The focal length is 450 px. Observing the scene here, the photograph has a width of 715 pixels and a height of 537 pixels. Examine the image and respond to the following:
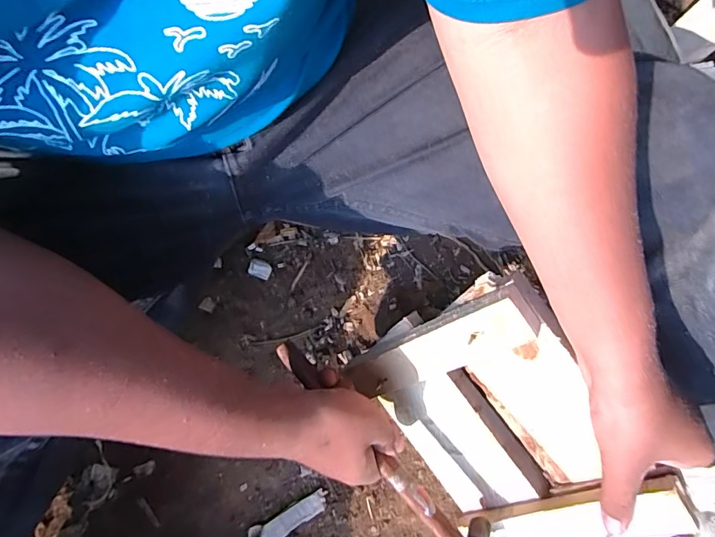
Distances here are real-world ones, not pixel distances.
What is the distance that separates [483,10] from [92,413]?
0.277 metres

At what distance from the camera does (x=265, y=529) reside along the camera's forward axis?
441mm

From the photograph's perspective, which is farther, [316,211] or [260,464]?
[260,464]

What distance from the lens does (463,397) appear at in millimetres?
407

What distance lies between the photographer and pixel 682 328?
37.0 centimetres

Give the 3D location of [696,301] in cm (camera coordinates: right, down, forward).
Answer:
(27.2, 2.6, 35.0)

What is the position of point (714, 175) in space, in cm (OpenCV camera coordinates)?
(24.9, -6.5, 29.7)

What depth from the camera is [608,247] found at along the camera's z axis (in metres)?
0.251

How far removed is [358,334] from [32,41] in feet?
1.222

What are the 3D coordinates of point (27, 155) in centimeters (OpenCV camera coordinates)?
(-20.9, -7.4, 30.0)

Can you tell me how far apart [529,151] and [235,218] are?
23.1cm

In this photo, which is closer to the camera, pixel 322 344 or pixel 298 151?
pixel 298 151

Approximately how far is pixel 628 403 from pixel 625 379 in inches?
0.72

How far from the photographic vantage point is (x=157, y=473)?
1.473 feet

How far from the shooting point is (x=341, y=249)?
0.516 m

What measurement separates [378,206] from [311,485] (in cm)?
27.9

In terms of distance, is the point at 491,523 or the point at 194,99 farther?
the point at 491,523

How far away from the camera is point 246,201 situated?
13.89 inches

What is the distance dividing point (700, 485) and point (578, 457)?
3.22 inches

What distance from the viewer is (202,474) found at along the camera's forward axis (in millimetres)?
447

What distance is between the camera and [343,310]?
1.659 feet

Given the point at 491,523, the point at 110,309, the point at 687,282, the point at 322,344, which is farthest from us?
the point at 322,344

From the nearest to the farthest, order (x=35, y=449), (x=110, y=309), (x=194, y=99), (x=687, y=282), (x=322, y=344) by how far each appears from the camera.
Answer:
(x=194, y=99) < (x=110, y=309) < (x=35, y=449) < (x=687, y=282) < (x=322, y=344)
